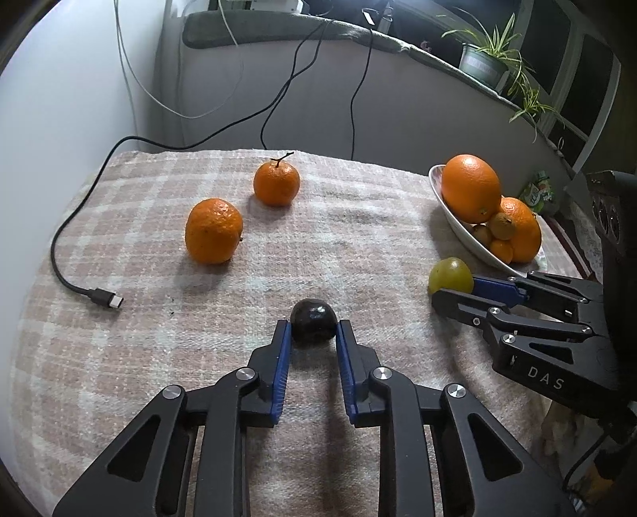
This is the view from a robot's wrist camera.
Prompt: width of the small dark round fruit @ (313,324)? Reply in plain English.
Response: Just about 0.9 in.

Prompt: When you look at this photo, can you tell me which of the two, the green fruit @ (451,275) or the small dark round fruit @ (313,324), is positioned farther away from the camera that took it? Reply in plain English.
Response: That's the green fruit.

